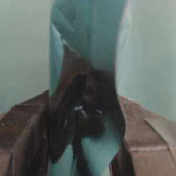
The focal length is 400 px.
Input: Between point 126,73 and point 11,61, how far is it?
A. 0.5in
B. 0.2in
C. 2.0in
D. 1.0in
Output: C. 2.0in
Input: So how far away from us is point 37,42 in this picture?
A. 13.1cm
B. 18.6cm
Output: B. 18.6cm
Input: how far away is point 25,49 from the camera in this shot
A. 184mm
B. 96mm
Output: A. 184mm
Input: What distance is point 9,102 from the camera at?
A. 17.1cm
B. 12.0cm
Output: A. 17.1cm
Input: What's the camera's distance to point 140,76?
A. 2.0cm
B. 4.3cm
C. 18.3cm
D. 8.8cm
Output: C. 18.3cm
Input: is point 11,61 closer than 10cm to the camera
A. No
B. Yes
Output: A. No
